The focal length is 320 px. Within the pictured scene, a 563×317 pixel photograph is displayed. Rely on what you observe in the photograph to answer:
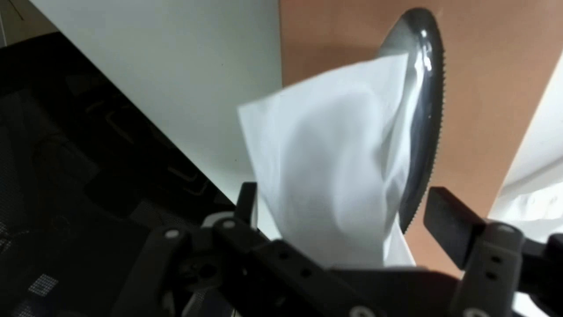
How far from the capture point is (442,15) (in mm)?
123

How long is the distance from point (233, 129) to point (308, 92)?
0.730ft

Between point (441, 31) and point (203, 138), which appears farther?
point (203, 138)

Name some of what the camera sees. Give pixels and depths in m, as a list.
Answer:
- tissue (334, 145): 0.123 m

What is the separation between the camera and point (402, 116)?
0.133 m

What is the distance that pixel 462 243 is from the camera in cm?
13.1

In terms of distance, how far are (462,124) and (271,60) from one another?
0.175 meters

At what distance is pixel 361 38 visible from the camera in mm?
133

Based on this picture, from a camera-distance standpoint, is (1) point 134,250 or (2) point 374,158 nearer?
(2) point 374,158

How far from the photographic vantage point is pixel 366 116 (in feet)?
0.402

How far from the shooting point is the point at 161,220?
0.511 meters

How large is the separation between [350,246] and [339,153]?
0.134ft

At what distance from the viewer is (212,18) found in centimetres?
27.3

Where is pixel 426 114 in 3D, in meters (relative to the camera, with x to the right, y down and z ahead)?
(0.062, -0.020, 0.140)

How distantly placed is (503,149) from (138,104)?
32.1 cm

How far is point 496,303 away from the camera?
0.073 metres

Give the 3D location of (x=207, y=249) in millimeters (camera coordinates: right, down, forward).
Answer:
(-26, 31, 112)

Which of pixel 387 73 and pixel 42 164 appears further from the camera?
pixel 42 164
